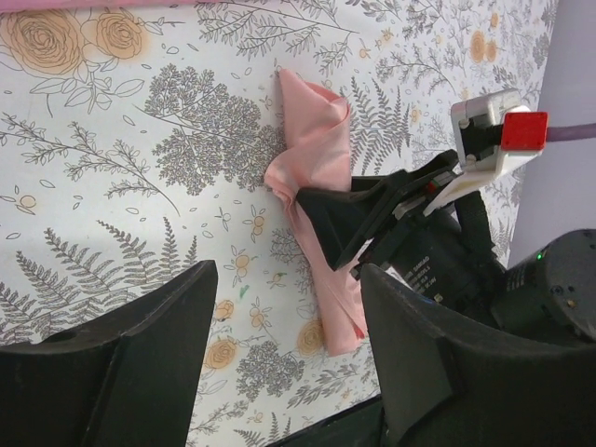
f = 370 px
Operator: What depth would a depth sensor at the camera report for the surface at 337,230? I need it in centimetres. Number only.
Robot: 28.9
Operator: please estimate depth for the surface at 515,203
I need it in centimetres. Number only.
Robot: 65.1
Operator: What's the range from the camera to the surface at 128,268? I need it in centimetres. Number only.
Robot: 25.3
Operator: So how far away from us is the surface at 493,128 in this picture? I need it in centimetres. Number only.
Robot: 18.5
